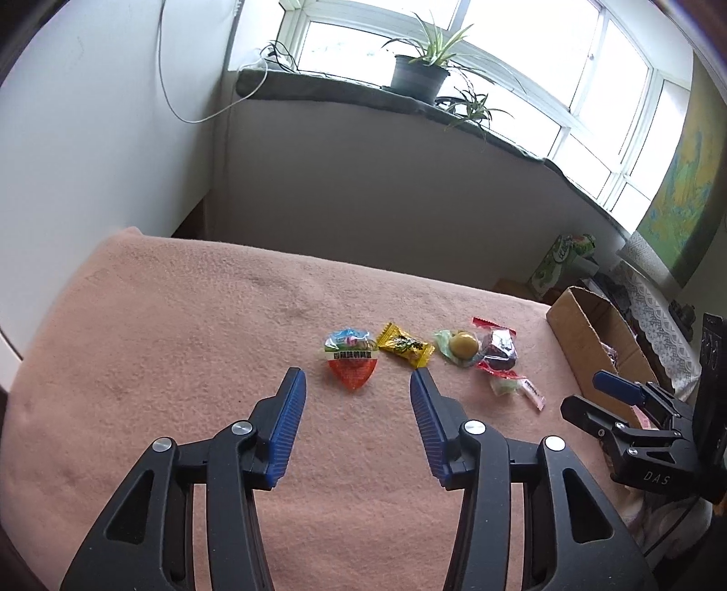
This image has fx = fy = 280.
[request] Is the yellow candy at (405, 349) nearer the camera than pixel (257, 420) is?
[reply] no
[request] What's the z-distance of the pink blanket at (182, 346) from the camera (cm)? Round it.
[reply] The camera is 19 cm from the pink blanket at (182, 346).
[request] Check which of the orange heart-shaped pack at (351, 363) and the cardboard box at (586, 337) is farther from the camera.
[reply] The cardboard box is the farther one.
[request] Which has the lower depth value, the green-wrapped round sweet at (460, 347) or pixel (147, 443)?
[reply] pixel (147, 443)
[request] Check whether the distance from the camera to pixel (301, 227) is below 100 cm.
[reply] yes
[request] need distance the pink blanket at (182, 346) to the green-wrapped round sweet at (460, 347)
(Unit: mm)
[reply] Estimated: 244 mm.
